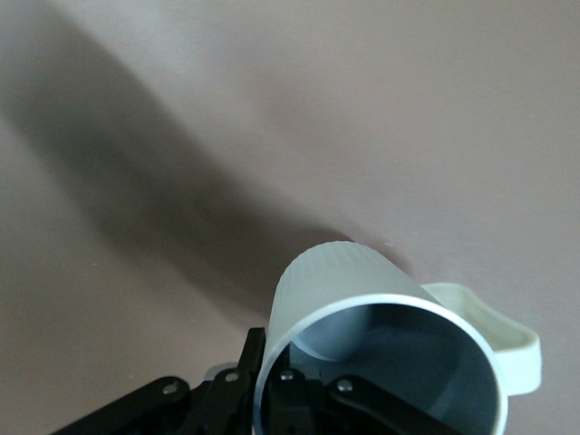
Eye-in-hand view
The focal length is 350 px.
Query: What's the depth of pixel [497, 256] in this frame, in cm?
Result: around 23.1 centimetres
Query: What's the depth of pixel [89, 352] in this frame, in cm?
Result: around 24.2 centimetres
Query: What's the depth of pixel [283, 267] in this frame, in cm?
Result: around 23.3 centimetres
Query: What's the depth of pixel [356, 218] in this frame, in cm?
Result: around 23.1 centimetres
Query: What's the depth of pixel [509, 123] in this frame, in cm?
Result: around 22.5 centimetres
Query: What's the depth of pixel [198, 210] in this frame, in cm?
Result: around 23.5 centimetres
